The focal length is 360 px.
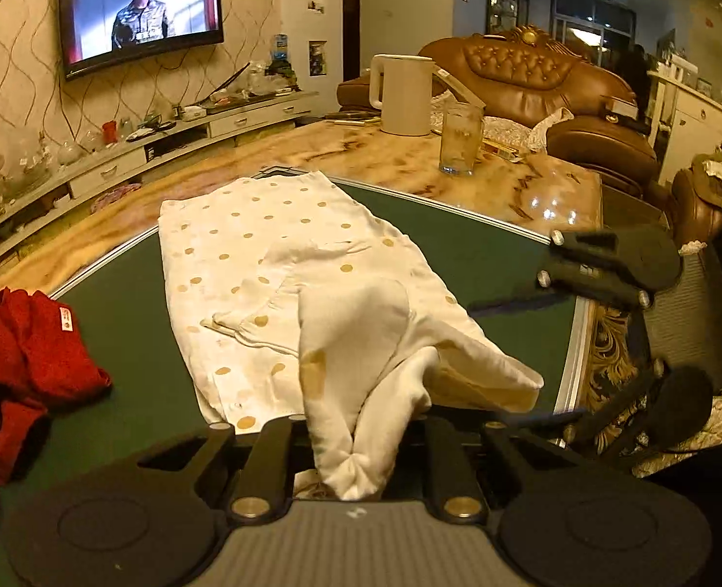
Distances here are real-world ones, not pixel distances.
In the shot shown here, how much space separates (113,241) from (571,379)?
67.9 centimetres

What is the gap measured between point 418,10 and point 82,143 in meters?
3.71

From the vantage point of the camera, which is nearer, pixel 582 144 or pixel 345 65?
pixel 582 144

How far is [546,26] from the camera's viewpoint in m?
3.05

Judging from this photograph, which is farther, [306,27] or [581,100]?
[306,27]

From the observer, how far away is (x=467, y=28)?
11.105 feet

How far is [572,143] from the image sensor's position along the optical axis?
1247 mm

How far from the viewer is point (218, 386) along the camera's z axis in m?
0.26

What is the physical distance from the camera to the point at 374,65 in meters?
0.93

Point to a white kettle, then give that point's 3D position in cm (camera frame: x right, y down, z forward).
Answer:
[403, 96], at (11.7, -54.7, 89.8)

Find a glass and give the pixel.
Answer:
[459,140]

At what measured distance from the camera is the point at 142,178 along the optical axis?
5.701 feet

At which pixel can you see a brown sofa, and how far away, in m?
(525, 81), 1.772 m

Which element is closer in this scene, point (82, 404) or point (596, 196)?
point (82, 404)

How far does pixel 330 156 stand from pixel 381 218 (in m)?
0.35

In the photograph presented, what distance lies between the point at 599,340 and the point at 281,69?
285.8 cm

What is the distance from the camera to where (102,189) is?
5.091 ft

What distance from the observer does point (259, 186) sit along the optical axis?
0.60 m

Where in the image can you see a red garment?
(27,345)

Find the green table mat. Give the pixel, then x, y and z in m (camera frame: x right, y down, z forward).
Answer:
(125, 326), at (-0.261, 0.034, 0.339)

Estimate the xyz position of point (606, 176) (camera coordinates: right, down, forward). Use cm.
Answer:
(103.6, -50.5, 121.9)

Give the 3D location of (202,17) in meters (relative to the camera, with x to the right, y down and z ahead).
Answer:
(-1.034, -1.813, 1.688)
